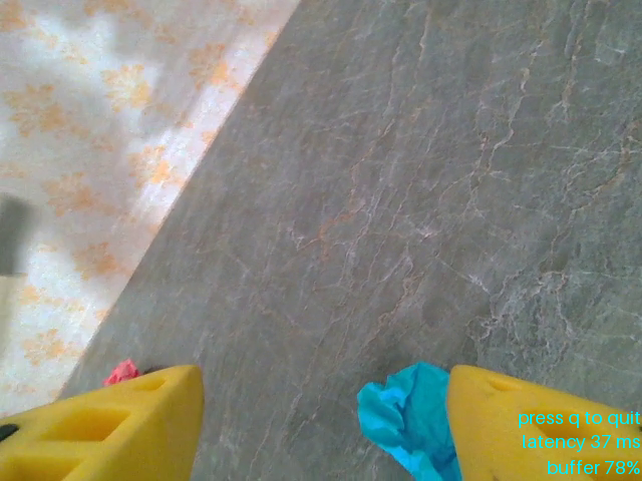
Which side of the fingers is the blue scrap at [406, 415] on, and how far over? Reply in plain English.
Probably 3.5 cm to the right.
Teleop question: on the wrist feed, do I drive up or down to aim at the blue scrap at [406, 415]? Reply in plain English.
Shift down.
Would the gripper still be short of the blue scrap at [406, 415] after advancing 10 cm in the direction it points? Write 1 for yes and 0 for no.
0
